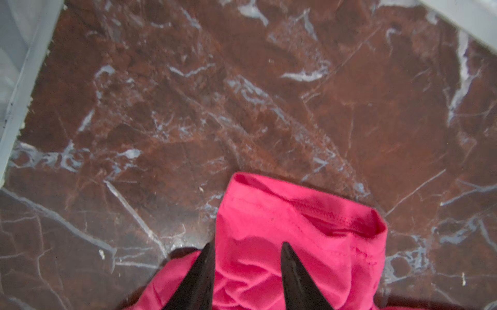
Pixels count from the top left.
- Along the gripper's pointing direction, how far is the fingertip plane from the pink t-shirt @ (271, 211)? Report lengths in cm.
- 4.8 cm in the pointing direction.
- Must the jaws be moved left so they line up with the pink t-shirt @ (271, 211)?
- nope
